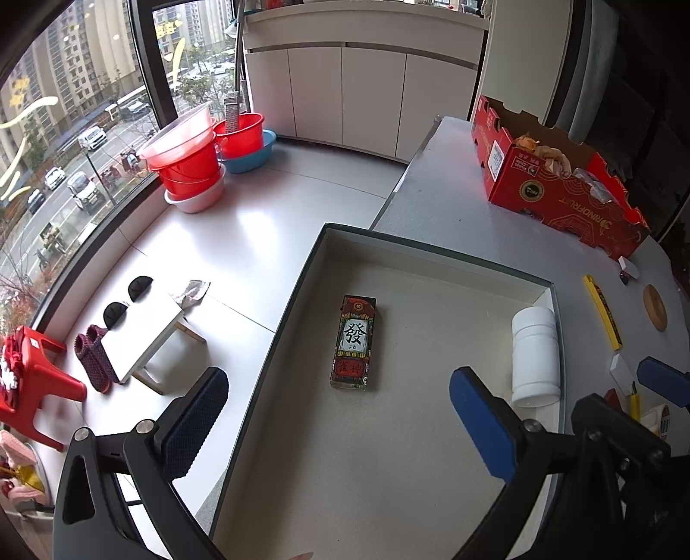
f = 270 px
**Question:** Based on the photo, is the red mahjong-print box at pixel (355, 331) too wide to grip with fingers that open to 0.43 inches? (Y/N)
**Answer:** Y

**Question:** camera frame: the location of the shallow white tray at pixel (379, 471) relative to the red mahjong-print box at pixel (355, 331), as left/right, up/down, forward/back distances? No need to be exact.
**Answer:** right: 1 inch / down: 3 inches / back: 2 inches

